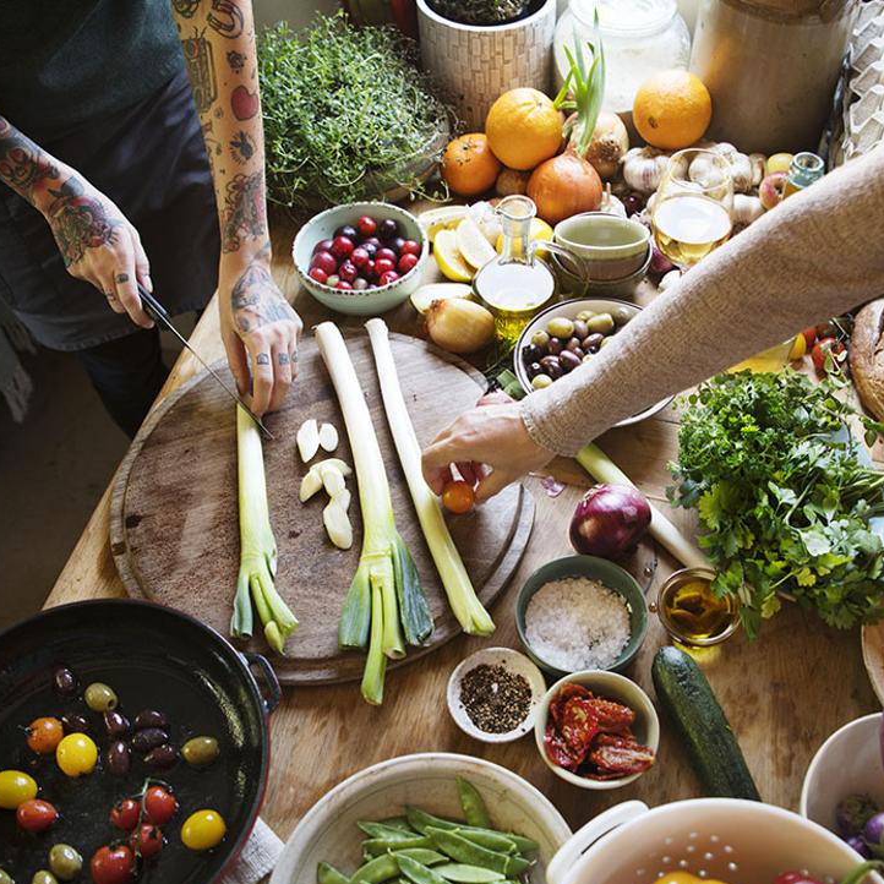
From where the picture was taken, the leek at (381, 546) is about 0.991 m away.
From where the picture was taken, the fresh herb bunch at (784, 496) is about 0.937 m away.
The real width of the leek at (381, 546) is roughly 0.033 m.
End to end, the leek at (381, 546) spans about 0.352 m.
